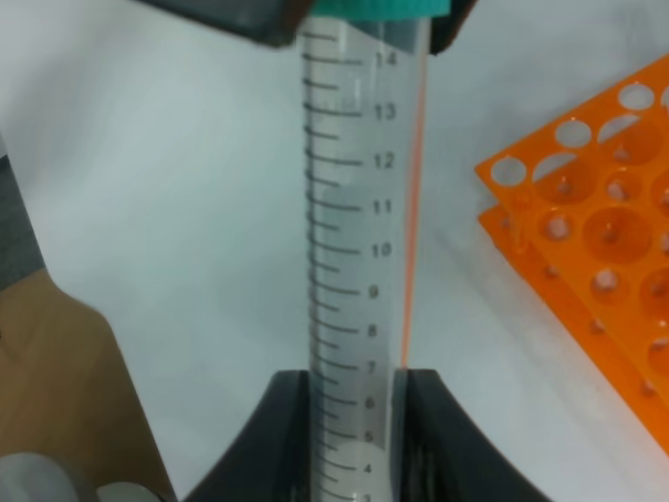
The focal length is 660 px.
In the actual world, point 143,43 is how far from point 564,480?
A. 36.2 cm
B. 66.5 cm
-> A
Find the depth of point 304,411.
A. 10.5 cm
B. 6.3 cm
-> A
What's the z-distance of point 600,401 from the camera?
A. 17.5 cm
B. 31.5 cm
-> B
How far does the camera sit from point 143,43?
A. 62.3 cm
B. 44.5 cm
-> B
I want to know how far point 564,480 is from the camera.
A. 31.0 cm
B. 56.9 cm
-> A
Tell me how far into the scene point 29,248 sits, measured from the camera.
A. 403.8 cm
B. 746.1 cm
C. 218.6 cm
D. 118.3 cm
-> D
